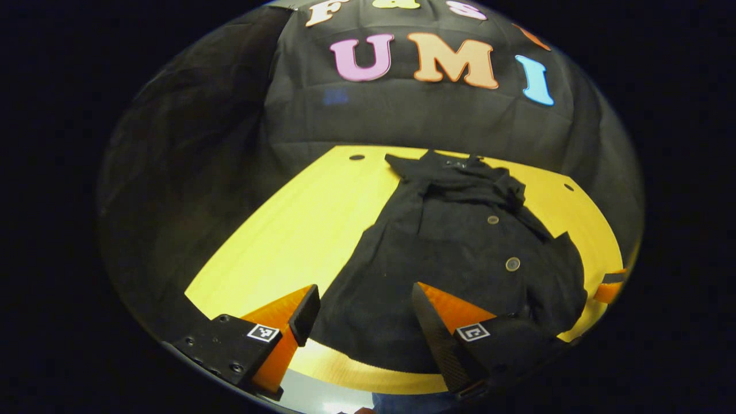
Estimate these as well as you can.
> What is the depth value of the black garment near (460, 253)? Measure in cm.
About 20.2 centimetres.
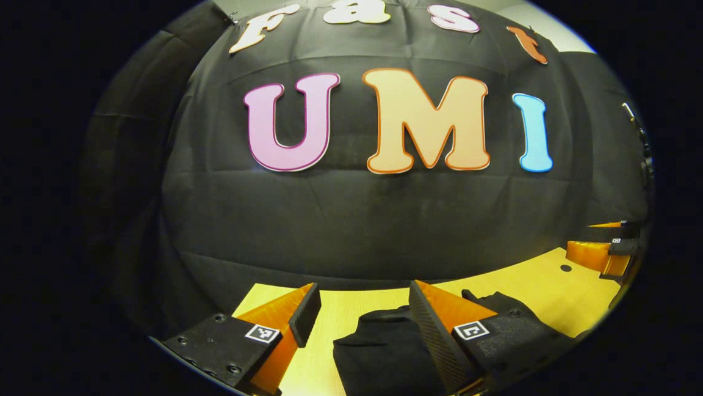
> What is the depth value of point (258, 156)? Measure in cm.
About 47.5 centimetres.
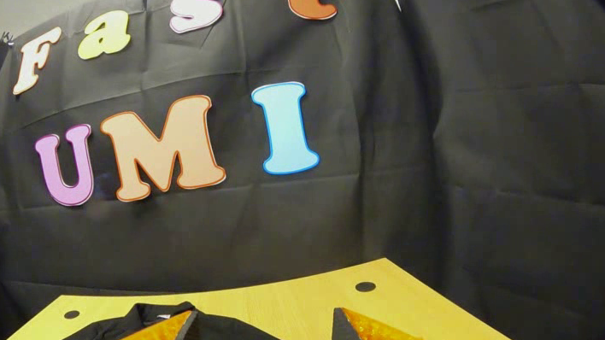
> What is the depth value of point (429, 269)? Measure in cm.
About 87.1 centimetres.
